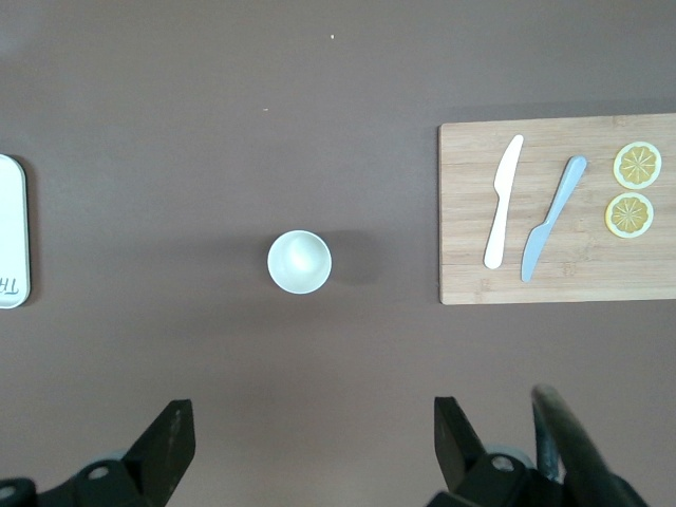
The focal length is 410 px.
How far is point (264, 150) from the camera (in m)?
0.548
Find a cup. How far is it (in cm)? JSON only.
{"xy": [299, 256], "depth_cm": 55.9}
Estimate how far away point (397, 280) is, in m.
0.561
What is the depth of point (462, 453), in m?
0.113
